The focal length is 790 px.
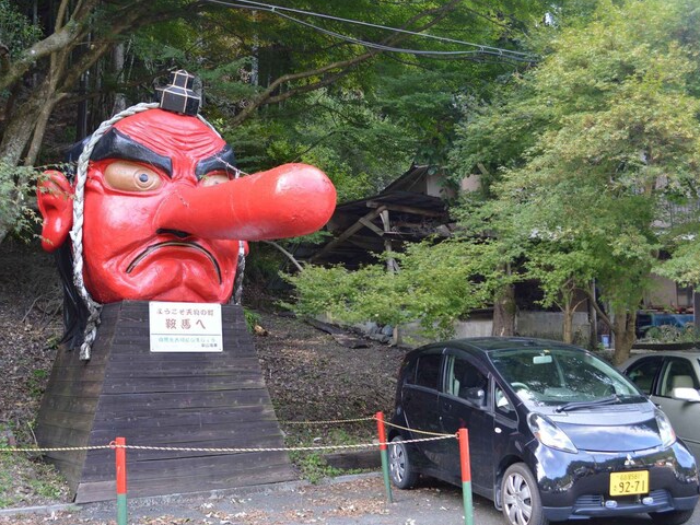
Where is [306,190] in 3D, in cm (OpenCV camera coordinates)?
(-34, -56, 619)

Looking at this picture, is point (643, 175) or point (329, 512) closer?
point (329, 512)

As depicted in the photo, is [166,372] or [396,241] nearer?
[166,372]

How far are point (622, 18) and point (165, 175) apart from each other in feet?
18.6

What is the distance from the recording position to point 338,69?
48.3ft

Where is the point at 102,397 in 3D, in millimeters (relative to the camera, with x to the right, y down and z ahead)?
(-2338, 1275, 7354)

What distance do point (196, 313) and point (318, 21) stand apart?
798 centimetres

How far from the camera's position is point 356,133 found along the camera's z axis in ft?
52.8

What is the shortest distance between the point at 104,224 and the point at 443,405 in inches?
148

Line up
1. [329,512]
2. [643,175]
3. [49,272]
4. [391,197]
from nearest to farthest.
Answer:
[329,512], [643,175], [49,272], [391,197]

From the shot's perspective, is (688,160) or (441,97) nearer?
(688,160)

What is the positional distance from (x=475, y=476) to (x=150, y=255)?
3735 millimetres

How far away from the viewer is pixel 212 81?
13.1 metres

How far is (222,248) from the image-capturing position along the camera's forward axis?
816 centimetres

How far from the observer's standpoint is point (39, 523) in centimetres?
660

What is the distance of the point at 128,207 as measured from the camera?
7.60 metres

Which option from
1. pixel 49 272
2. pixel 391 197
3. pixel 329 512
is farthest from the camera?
pixel 391 197

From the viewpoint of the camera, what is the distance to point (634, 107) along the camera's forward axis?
8.17 m

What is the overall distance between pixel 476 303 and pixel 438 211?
29.3 ft

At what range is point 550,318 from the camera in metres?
20.1

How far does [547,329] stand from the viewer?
19997mm

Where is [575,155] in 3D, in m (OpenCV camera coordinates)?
(2.38, -1.13, 8.55)

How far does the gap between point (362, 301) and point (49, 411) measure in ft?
12.2
